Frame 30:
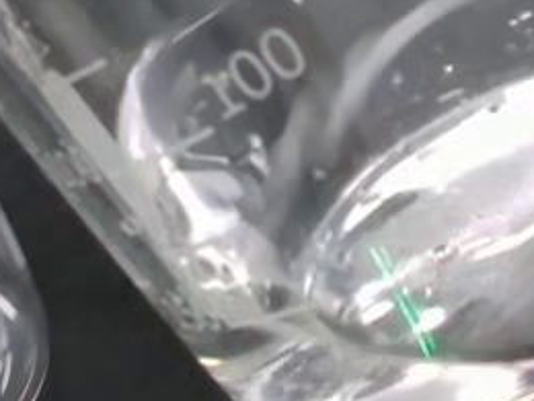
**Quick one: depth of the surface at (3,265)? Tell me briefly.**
Around 29.6 cm.

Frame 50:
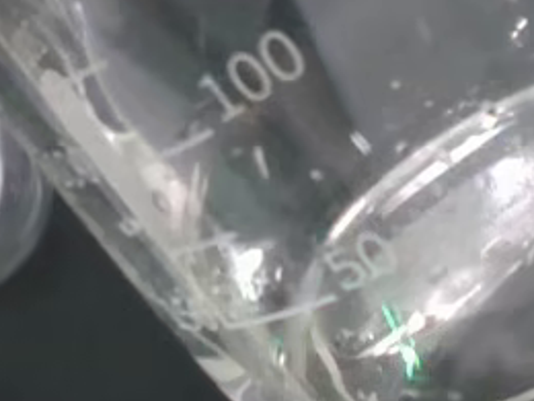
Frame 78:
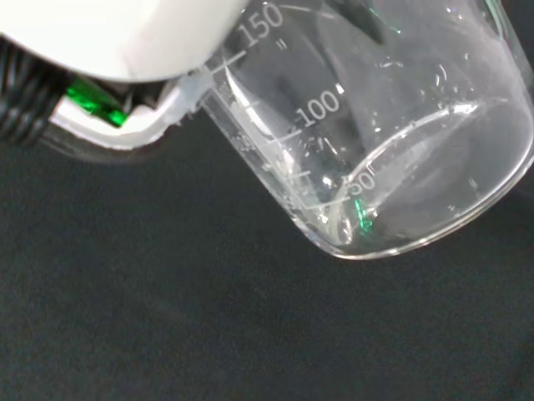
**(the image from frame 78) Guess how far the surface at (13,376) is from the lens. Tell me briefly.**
Approximately 21.1 cm.

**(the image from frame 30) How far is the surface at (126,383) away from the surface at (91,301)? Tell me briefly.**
~2.5 cm

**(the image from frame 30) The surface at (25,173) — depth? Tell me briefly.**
31.4 cm.

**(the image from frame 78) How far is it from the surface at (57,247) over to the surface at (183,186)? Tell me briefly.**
Straight line: 6.1 cm.

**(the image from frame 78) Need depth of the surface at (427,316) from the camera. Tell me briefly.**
Looks like 23.9 cm.

